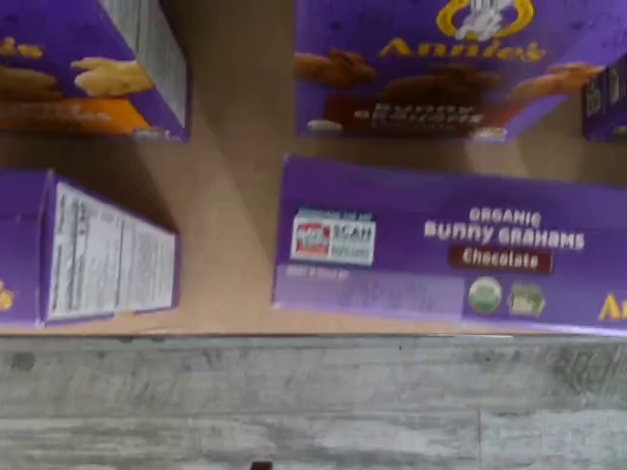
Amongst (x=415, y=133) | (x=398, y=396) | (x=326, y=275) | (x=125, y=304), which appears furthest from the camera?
(x=398, y=396)

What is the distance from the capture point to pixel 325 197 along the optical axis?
0.178 m

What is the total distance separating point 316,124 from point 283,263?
193mm

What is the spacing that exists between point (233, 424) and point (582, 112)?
0.326 m

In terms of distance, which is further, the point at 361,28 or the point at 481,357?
the point at 481,357

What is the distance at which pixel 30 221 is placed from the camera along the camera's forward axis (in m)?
0.174

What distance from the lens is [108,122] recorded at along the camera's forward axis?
33.3cm

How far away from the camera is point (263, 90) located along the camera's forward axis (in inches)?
14.94

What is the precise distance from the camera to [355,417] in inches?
17.25

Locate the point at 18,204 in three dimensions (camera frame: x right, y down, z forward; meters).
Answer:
(-0.089, -0.012, 0.174)

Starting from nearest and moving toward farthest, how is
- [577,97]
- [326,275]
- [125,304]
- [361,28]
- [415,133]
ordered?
[326,275], [361,28], [125,304], [415,133], [577,97]

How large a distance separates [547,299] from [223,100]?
0.262 meters

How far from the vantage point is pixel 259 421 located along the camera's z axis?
43.5cm

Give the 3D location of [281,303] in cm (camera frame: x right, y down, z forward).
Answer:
(-1.2, 1.7, 17.6)

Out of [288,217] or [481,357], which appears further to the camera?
[481,357]

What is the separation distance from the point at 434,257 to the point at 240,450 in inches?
12.15

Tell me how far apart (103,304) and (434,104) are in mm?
189

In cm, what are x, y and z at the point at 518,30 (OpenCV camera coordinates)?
(7.5, -8.1, 22.5)

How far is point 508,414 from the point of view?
17.43 inches

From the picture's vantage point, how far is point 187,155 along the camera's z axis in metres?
0.375

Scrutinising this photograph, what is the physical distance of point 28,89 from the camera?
0.924ft

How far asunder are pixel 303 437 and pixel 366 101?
25.4cm
